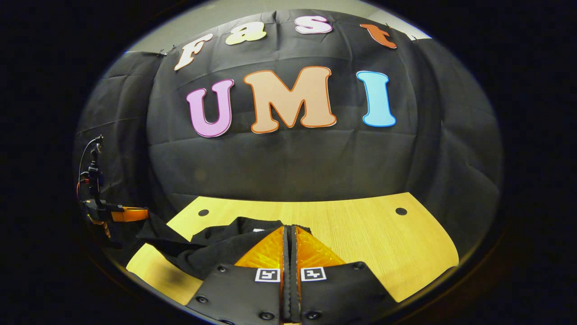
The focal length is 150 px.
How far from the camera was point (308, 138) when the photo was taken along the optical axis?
1.888 ft

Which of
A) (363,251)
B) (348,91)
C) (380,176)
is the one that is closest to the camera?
(363,251)

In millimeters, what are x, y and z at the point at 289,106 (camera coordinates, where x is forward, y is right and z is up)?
(528, 16, 312)

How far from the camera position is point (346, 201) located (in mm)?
595

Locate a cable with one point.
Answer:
(82,158)

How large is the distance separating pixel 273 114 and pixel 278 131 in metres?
0.083

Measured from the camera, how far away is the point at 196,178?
0.712 m

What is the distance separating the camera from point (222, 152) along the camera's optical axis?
636mm

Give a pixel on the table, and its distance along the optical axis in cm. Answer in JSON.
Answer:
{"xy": [383, 234], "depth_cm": 35.3}

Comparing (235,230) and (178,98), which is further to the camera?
(178,98)

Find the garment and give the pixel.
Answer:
(216, 248)

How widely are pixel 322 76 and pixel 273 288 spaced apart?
2.210 ft

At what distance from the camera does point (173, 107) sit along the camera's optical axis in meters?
0.554

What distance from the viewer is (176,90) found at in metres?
0.515

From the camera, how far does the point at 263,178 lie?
66.7 cm

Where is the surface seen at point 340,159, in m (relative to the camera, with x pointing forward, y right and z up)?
(0.593, 0.232, 0.085)

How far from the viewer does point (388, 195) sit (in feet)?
1.952

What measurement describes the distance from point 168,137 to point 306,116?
2.478 ft

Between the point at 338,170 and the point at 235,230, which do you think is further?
the point at 338,170

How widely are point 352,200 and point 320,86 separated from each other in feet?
1.822
